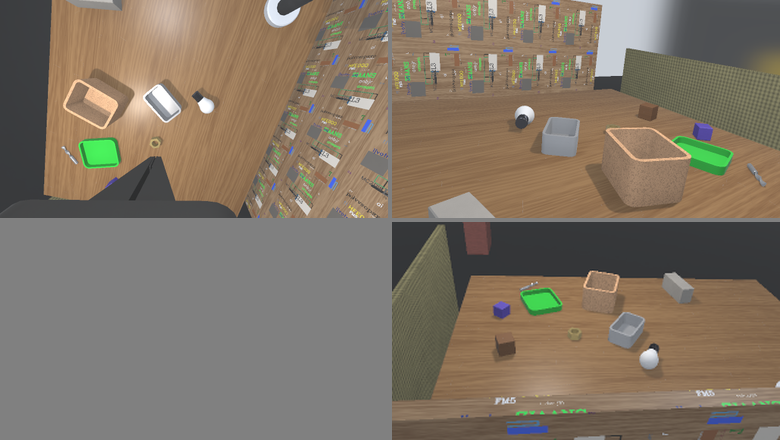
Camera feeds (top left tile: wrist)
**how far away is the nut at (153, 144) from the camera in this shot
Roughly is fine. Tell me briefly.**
Close to 0.49 m.

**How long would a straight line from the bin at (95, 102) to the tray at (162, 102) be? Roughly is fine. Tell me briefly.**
Close to 0.20 m.

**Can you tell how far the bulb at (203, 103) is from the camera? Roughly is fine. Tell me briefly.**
It's about 0.43 m away.

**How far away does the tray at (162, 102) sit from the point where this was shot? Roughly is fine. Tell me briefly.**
Somewhere near 0.47 m.

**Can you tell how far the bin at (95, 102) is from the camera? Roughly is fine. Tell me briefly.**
0.46 m, roughly.

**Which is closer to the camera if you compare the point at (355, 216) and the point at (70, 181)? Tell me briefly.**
Looks like the point at (355, 216).

